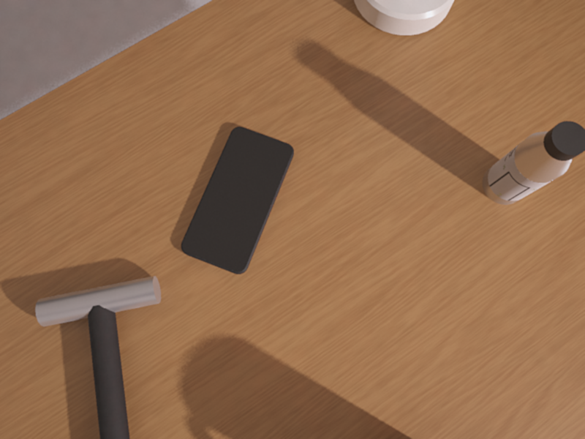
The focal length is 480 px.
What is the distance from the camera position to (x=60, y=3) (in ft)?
5.114

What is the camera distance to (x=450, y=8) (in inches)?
21.53

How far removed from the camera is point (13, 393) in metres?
0.451

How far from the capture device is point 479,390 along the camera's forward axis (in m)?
0.457

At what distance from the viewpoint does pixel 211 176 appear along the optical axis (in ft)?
1.628

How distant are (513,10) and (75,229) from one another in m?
0.548

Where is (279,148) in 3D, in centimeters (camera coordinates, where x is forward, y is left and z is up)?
(50.4, 1.4, 7.5)

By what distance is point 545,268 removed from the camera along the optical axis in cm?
48.5

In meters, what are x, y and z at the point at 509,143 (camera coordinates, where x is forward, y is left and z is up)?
(0.517, -0.235, 0.082)

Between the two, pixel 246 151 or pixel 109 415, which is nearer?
pixel 109 415

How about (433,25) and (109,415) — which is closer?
(109,415)

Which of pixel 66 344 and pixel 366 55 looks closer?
pixel 66 344

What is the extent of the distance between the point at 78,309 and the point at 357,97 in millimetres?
359

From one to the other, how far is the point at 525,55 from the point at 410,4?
147 millimetres

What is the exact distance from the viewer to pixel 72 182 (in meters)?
0.501

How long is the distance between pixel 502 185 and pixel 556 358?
0.176 m

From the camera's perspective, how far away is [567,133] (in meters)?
0.387
